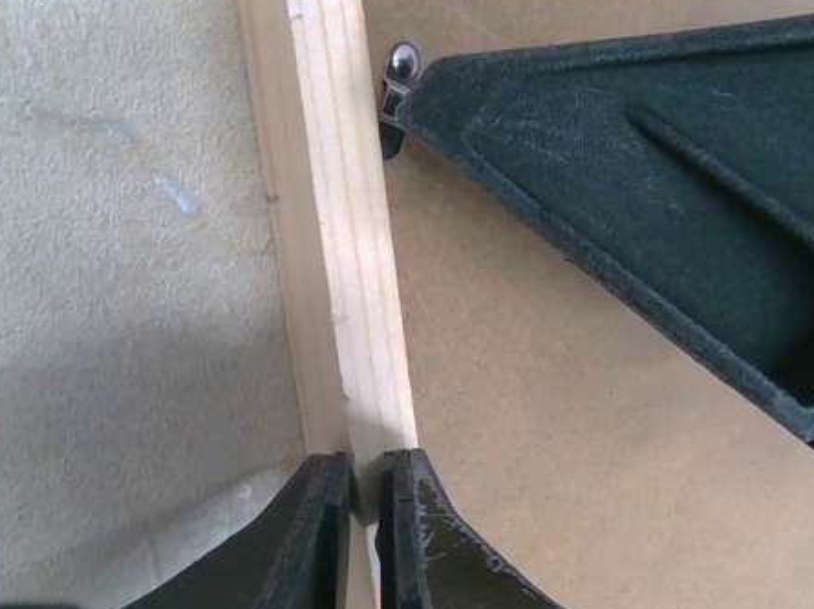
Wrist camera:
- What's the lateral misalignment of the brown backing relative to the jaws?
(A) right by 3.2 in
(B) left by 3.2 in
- A
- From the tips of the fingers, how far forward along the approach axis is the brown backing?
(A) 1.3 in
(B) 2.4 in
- A
